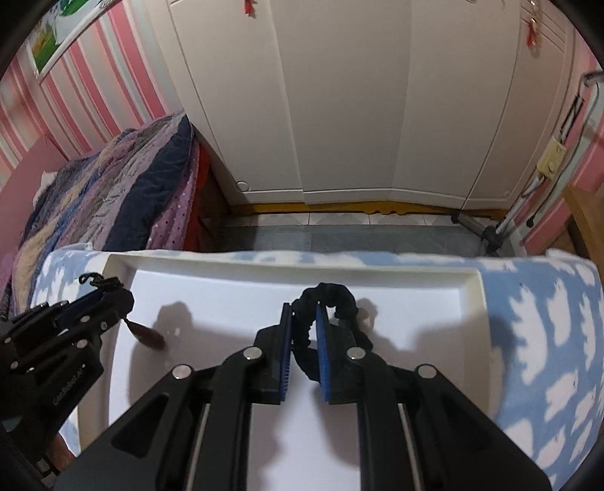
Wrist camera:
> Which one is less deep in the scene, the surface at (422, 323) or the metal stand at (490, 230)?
the surface at (422, 323)
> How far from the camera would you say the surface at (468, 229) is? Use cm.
approx. 101.4 cm
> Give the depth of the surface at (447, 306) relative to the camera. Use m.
approx. 0.152 m
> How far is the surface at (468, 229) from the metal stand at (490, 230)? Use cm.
approx. 14.6 cm
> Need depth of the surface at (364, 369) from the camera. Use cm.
approx. 6.5 cm
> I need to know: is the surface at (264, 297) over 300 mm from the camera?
no
